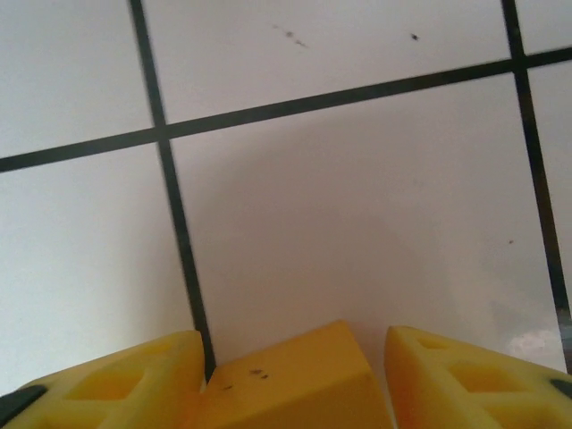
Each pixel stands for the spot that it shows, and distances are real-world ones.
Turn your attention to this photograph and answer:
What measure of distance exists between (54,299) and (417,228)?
10.3 centimetres

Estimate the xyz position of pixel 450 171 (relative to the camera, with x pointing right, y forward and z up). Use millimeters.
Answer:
(45, 97, 13)

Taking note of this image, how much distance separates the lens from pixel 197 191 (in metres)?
0.10

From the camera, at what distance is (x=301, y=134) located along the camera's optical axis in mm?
96

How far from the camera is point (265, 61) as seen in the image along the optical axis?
96 mm

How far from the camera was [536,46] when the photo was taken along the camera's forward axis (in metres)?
0.10

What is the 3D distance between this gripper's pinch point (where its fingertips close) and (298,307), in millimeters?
11

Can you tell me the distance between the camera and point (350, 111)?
9.6 centimetres

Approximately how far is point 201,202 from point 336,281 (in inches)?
1.70

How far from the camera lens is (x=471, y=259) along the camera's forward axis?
9.8cm

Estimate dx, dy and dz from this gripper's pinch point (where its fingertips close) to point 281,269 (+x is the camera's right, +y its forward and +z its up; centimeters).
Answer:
(-0.3, 0.4, 2.0)

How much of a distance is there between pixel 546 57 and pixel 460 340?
82mm

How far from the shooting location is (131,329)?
0.320ft

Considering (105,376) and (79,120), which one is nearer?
(105,376)

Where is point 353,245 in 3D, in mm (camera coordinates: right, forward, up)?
(19, 97, -7)

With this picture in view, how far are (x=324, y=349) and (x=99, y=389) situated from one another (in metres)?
0.05

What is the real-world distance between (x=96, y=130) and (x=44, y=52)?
0.03m

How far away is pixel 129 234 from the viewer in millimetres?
97

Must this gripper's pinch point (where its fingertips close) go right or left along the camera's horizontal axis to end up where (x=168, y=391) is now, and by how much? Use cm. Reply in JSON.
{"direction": "left", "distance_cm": 2.5}

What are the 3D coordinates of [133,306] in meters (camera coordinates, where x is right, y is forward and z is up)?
(-0.042, 0.098, -0.024)

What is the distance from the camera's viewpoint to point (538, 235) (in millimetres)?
98

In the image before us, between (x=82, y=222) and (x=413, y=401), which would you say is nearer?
(x=413, y=401)

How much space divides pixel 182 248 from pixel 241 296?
0.83 inches

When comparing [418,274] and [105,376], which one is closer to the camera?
[105,376]
